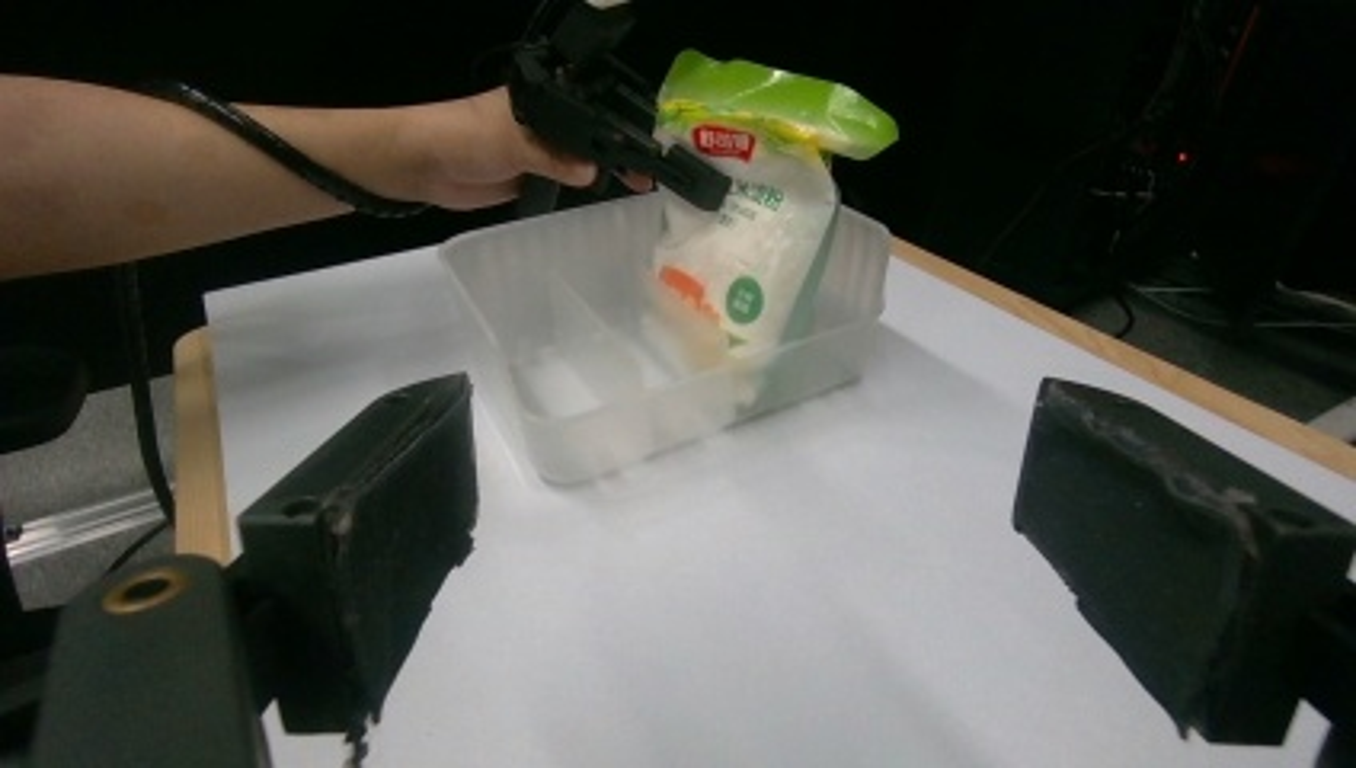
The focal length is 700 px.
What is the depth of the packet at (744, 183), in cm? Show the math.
Physical size ≈ 13.6 cm
Endpoints: (688, 305), (796, 73)
Size in pixels = √((796 - 688)² + (305 - 73)²) = 256 px
Distance = focal length · physical size / size in pixels = 700 · 13.6 / 256 = 37.2 cm
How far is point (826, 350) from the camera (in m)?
0.393
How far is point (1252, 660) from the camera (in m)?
0.063
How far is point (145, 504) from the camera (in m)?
1.270
